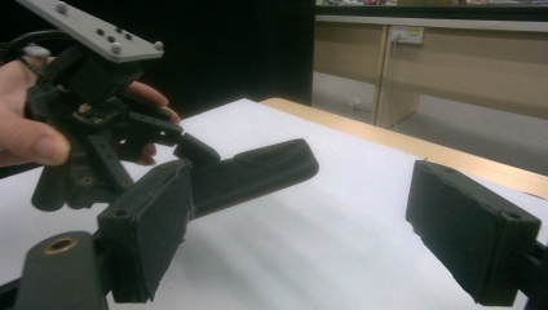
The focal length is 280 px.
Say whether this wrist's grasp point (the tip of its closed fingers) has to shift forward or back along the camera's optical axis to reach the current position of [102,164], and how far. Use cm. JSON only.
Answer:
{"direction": "forward", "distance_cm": 6.2}

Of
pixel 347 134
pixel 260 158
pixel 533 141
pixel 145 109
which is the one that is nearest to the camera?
pixel 260 158

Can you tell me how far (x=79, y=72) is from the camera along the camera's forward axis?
0.560ft

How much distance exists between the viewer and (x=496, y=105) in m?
1.355

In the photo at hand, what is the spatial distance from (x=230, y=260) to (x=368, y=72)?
171.7 centimetres

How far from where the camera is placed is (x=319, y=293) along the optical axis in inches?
9.25

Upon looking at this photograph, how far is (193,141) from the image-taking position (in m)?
0.257

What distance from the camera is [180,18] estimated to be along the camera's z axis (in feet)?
3.888

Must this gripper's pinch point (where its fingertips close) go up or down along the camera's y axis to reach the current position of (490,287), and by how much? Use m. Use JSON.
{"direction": "down", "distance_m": 0.026}

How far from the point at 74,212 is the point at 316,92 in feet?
8.253

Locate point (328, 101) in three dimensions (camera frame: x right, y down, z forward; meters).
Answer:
(0.474, -0.465, 2.425)

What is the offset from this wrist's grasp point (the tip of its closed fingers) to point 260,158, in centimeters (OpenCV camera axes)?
(-1.9, -0.4, 10.5)

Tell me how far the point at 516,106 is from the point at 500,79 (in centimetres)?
14.8

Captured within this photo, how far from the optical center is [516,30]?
3.890 feet

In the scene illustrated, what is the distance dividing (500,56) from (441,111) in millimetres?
900

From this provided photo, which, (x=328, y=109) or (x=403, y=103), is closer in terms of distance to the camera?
(x=403, y=103)

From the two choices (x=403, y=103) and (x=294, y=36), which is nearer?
(x=294, y=36)

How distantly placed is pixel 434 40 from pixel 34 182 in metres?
1.660

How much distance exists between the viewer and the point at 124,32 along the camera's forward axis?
0.193 metres

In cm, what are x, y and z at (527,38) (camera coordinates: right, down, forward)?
(106.4, -49.2, 117.2)

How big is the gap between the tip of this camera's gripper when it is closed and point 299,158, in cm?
9.2

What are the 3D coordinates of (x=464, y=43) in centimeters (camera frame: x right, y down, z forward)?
(90.9, -53.5, 132.9)

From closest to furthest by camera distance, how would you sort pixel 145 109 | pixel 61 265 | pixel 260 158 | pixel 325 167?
pixel 61 265, pixel 260 158, pixel 145 109, pixel 325 167

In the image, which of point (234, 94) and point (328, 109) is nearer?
point (234, 94)

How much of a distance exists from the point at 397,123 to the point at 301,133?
1.681m

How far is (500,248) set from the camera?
0.065m

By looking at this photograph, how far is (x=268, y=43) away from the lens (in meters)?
1.524
